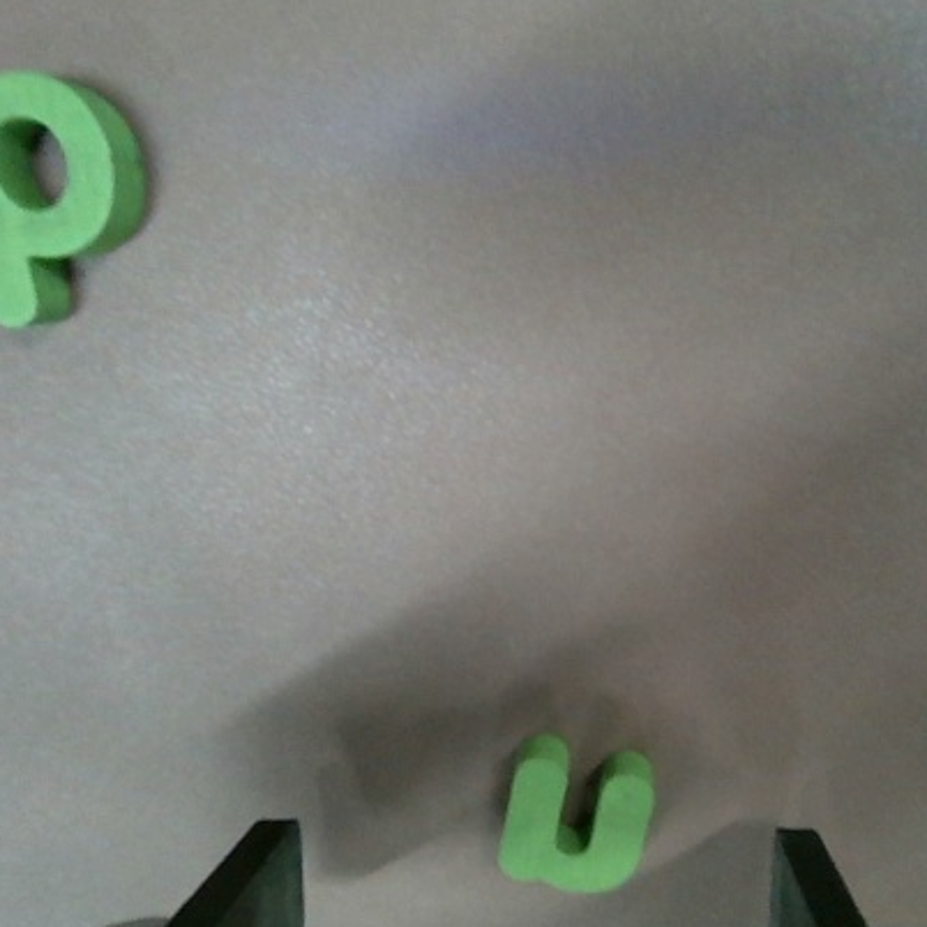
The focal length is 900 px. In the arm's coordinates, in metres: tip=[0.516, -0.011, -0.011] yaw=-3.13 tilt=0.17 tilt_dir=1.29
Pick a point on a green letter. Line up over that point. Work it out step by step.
Green letter: pixel (19, 236)
Going straight down, the gripper lands at: (536, 878)
Gap right in the image: about -0.067 m
Gap up in the image: about 0.113 m
Image right, in the arm's axes = (cos(yaw), sin(yaw)) = (cos(-3.13), sin(-3.13)) = (-1.000, -0.012)
Image up, in the arm's axes = (-sin(yaw), cos(yaw)) = (0.012, -1.000)
Move = gap right * image right + gap up * image up = -0.067 * (-1.000, -0.012) + 0.113 * (0.012, -1.000) = (0.068, -0.112) m
Target = tip + move = (0.516, -0.011) + (0.068, -0.112) = (0.584, -0.123) m
Distance to move = sqrt(0.068^2 + (-0.112)^2) = 0.131 m
Lined up to begin with (within 0.02 m)? 0.131 >= 0.02, so no
